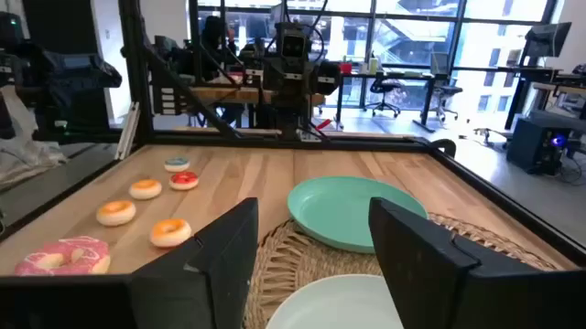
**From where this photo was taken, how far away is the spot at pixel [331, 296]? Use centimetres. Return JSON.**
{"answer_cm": 28.7}

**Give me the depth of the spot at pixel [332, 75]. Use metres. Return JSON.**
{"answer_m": 0.579}

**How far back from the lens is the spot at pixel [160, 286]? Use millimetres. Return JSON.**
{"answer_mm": 40}

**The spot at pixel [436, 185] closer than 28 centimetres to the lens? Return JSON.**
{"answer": false}

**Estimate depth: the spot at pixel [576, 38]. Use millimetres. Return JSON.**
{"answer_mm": 3409}

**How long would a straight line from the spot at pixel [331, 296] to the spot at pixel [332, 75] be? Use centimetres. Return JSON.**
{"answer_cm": 42.1}

